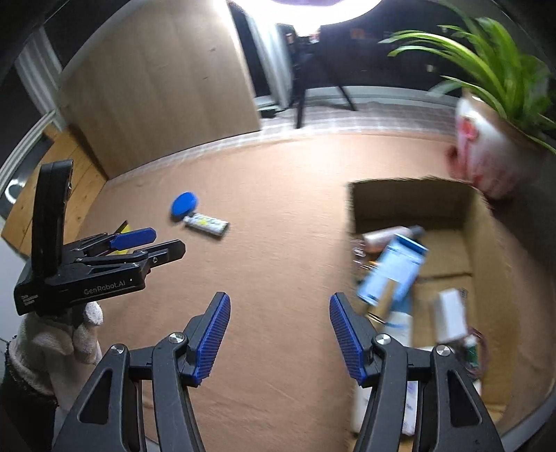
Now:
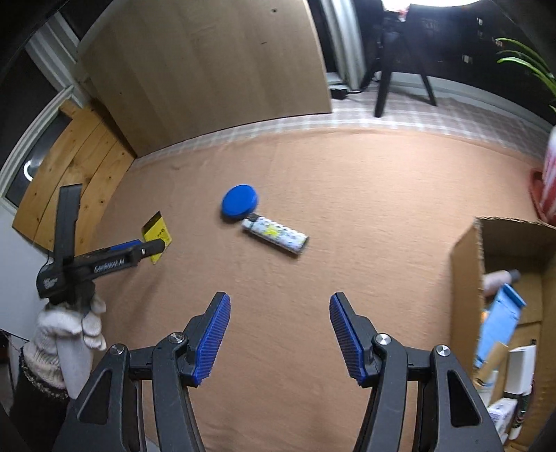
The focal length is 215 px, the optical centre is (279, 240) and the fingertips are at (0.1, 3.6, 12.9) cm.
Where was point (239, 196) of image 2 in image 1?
[183, 201]
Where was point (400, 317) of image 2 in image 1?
[302, 275]
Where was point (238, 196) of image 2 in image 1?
[183, 201]
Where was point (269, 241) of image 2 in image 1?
[201, 229]
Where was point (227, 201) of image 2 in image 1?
[175, 206]
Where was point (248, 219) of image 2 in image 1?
[188, 216]
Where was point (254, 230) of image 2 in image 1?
[191, 223]
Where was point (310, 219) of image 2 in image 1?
[234, 211]
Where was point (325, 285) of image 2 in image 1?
[240, 257]
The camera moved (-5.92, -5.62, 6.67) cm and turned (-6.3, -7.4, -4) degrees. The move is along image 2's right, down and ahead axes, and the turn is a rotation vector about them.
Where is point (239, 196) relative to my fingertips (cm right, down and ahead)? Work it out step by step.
Same point in image 1: (183, 201)
Lens distortion: too large to triangulate
Estimated depth ≈ 27.5 cm
Right of the camera ≈ -5.3 cm
Down from the camera ≈ -5.8 cm
From the fingertips = (right, down, depth) − fingertips = (-5.3, -5.8, 27.5) − (0.1, 3.6, 12.9) = (-5.4, -9.4, 14.6) cm
Is that point where the fingertips would close? no
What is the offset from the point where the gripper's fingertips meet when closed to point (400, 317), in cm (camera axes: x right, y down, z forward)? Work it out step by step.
Same point in image 1: (302, 275)
Lens distortion: too large to triangulate
Estimated depth ≈ 16.8 cm
Right of the camera ≈ 11.3 cm
Down from the camera ≈ 7.2 cm
From the fingertips = (right, down, depth) − fingertips = (11.3, 7.2, 16.8) − (0.1, 3.6, 12.9) = (11.2, 3.6, 3.9) cm
Is that point where the fingertips would close? no
